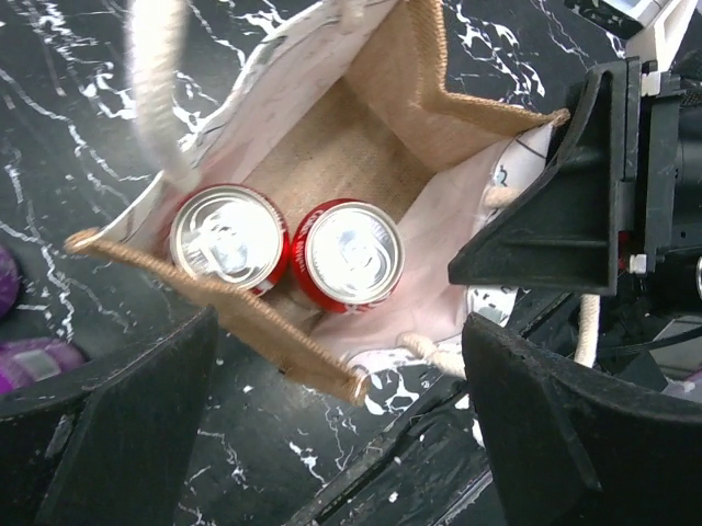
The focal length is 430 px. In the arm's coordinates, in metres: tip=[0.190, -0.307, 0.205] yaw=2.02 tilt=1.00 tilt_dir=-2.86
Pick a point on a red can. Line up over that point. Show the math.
Red can: at (347, 243)
Where the gripper would land: (283, 316)
Error right in the picture ≈ 0.022 m
Error up in the picture ≈ 0.038 m
Picture right, in the arm's axes = (cos(yaw), sin(yaw)) = (cos(2.02), sin(2.02)) = (-0.434, 0.901)
Picture up, in the arm's axes = (-sin(yaw), cos(yaw)) = (-0.901, -0.434)
Move = error right * picture right + error up * picture up = 0.022 * (-0.434, 0.901) + 0.038 * (-0.901, -0.434) = (-0.044, 0.003) m
New position = tip + move = (0.190, -0.307) + (-0.044, 0.003) = (0.146, -0.304) m
Distance to move = sqrt((-0.044)^2 + 0.003^2) = 0.044 m
Lined up before moving (within 0.02 m)? 0.044 >= 0.02, so no
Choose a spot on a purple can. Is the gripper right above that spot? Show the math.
Purple can: at (33, 361)
Where the gripper would land: (283, 316)
Error right in the picture ≈ -0.140 m
Error up in the picture ≈ -0.025 m
Picture right, in the arm's axes = (cos(yaw), sin(yaw)) = (cos(2.02), sin(2.02)) = (-0.434, 0.901)
Picture up, in the arm's axes = (-sin(yaw), cos(yaw)) = (-0.901, -0.434)
Move = error right * picture right + error up * picture up = -0.140 * (-0.434, 0.901) + (-0.025) * (-0.901, -0.434) = (0.083, -0.115) m
New position = tip + move = (0.190, -0.307) + (0.083, -0.115) = (0.273, -0.422) m
Distance to move = sqrt(0.083^2 + (-0.115)^2) = 0.142 m
Lined up (within 0.02 m)? 0.142 >= 0.02, so no
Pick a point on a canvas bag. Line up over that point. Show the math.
Canvas bag: at (340, 110)
Where the gripper would land: (283, 316)
Error right in the picture ≈ 0.043 m
Error up in the picture ≈ 0.165 m
Picture right, in the arm's axes = (cos(yaw), sin(yaw)) = (cos(2.02), sin(2.02)) = (-0.434, 0.901)
Picture up, in the arm's axes = (-sin(yaw), cos(yaw)) = (-0.901, -0.434)
Move = error right * picture right + error up * picture up = 0.043 * (-0.434, 0.901) + 0.165 * (-0.901, -0.434) = (-0.167, -0.033) m
New position = tip + move = (0.190, -0.307) + (-0.167, -0.033) = (0.023, -0.340) m
Distance to move = sqrt((-0.167)^2 + (-0.033)^2) = 0.170 m
Lined up before moving (within 0.02 m)? 0.170 >= 0.02, so no
